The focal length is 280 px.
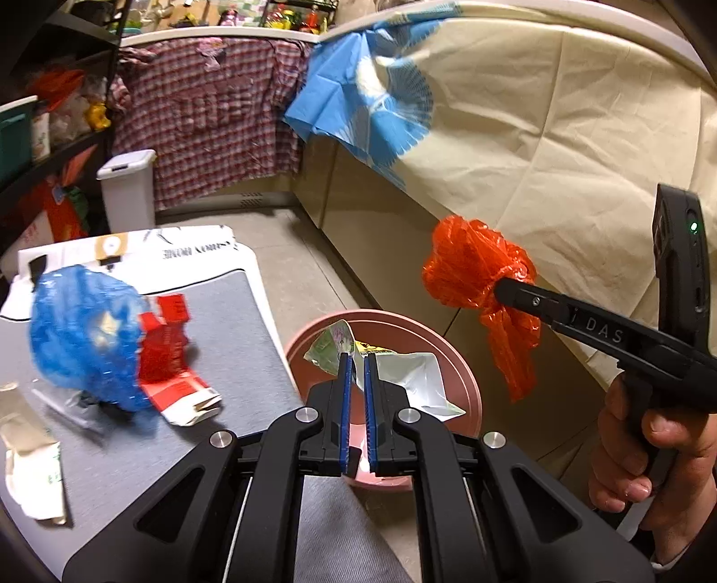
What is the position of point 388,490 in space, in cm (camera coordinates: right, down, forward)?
(2.7, 18.0, 20.2)

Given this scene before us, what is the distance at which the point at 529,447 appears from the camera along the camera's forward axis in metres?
0.341

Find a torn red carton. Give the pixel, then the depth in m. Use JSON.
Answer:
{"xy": [170, 359], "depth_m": 0.200}

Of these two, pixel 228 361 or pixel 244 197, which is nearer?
pixel 228 361

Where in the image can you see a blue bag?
[85, 332]

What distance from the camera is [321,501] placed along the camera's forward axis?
15.3cm

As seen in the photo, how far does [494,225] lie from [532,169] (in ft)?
0.298

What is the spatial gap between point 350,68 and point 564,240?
659 millimetres

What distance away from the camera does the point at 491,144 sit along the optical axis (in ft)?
1.004

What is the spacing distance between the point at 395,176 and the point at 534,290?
0.386 metres

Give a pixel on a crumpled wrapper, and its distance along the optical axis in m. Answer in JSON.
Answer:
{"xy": [395, 372], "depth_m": 0.133}

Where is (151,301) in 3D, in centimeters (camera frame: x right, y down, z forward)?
(-17.5, 0.8, 18.4)

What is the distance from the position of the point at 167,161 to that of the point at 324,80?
2.198 feet

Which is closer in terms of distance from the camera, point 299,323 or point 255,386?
point 255,386

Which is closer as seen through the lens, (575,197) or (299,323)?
(575,197)

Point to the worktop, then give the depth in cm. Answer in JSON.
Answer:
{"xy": [233, 323], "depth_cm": 26.4}

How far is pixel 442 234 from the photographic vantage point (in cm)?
17.6

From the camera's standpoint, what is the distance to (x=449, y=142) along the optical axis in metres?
0.362

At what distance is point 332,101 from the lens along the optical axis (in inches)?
24.94

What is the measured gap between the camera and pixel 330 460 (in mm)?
63

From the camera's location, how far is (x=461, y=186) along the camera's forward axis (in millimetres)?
346
